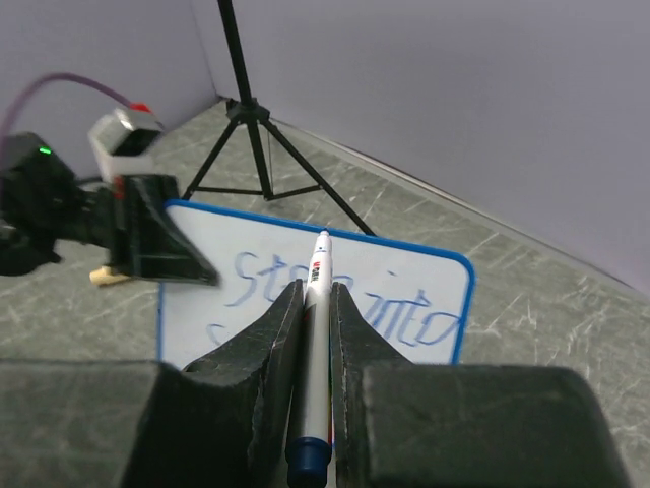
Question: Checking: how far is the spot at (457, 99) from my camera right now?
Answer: 26.3 inches

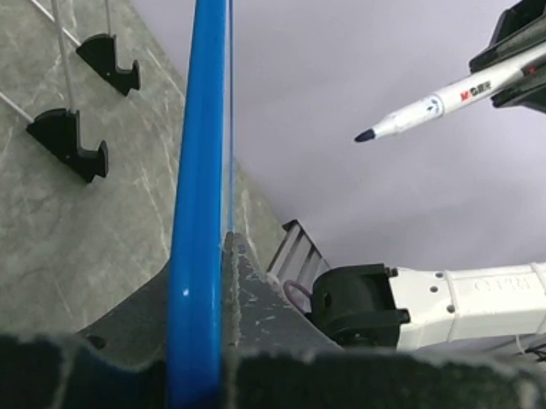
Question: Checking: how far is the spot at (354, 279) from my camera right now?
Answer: 19.9 inches

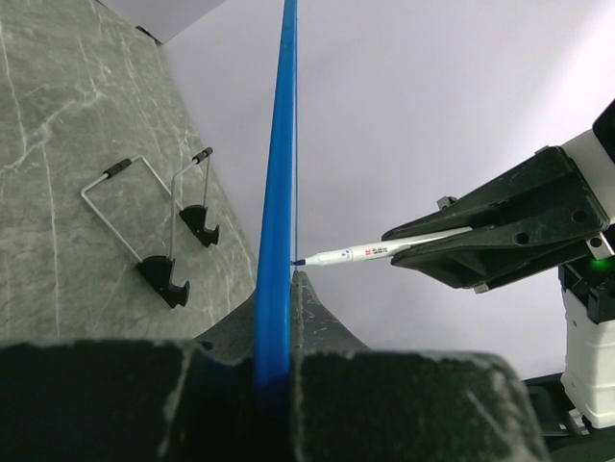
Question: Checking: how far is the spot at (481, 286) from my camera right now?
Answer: 10.8 inches

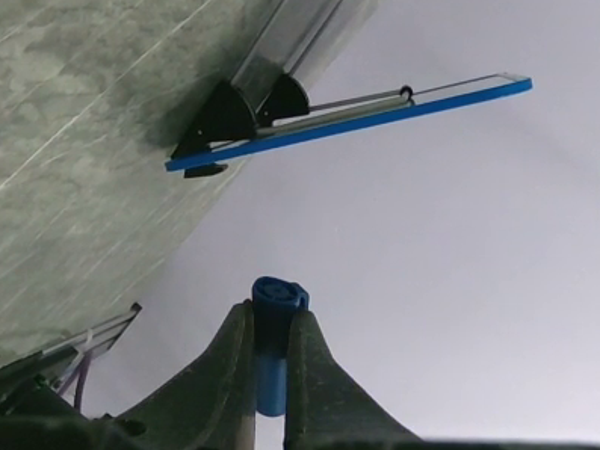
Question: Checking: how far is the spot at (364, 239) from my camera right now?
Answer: 30.1 inches

